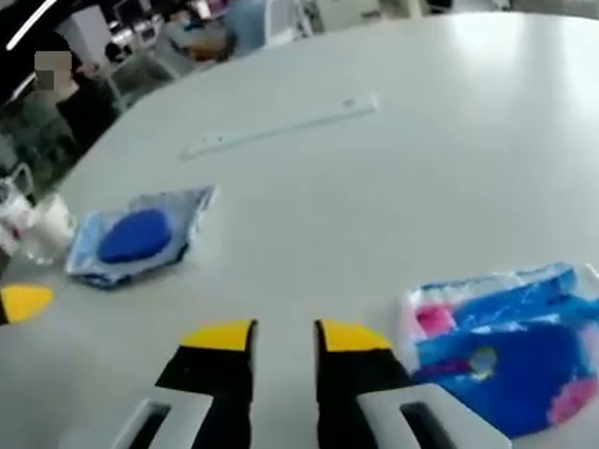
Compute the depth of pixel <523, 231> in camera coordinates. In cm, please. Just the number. 18.5
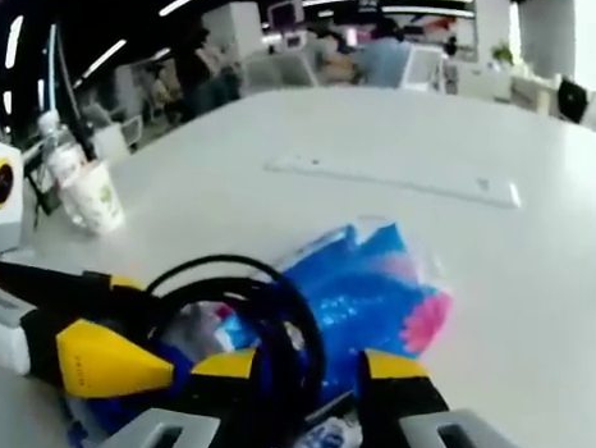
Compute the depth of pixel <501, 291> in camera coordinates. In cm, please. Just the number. 13.9
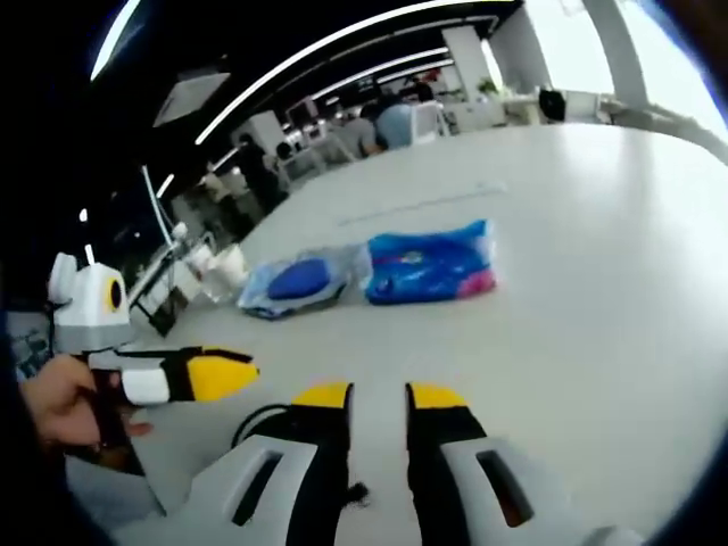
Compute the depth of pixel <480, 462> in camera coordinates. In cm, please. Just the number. 4.8
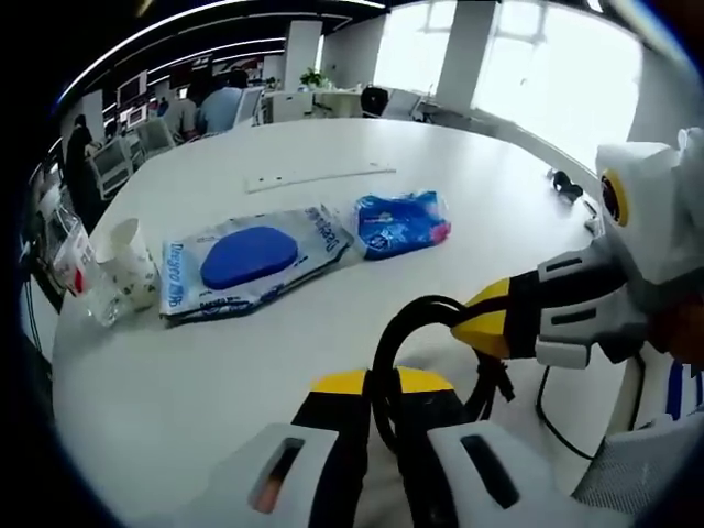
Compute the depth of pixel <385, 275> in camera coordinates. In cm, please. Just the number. 24.6
